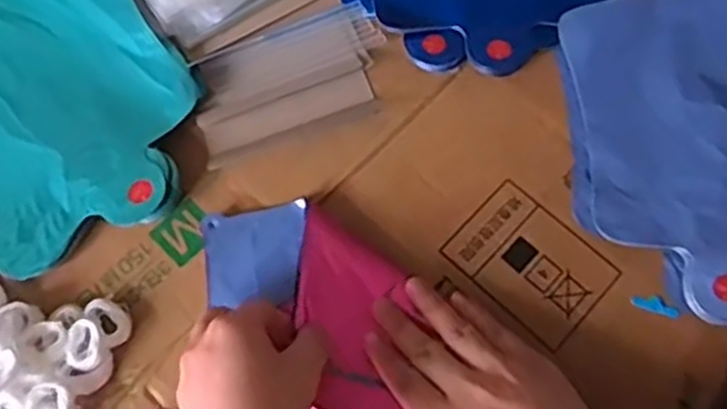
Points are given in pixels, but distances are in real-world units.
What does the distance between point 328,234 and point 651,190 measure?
7.95 inches

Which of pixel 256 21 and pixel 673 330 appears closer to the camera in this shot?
pixel 673 330

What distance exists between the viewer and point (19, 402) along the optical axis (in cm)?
46.6

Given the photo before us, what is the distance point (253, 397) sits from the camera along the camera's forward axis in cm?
39.4

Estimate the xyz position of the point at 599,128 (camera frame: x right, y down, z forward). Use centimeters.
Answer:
(15.4, -5.0, 50.5)

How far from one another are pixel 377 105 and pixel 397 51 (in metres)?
0.04

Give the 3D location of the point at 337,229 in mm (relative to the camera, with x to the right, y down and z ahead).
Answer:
(-15, 14, 495)

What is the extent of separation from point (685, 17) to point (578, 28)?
0.250 ft

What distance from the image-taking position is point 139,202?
0.50 meters

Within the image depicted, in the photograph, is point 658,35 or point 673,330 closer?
point 673,330

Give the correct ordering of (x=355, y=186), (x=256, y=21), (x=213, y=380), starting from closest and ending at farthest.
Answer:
(x=213, y=380)
(x=355, y=186)
(x=256, y=21)

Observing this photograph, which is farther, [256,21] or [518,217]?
[256,21]

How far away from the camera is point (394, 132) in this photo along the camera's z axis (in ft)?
1.72

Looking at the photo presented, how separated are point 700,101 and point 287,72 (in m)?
0.28

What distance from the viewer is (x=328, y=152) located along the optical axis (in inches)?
20.52

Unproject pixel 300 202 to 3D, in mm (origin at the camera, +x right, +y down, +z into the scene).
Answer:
(-39, -2, 504)

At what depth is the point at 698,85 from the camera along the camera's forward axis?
0.51m

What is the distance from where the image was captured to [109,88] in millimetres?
548

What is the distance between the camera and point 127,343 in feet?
1.61

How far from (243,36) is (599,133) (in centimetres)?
25.7

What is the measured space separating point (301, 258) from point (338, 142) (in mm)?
84

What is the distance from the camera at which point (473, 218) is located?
1.640 ft

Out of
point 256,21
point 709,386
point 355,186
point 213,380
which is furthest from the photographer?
point 256,21
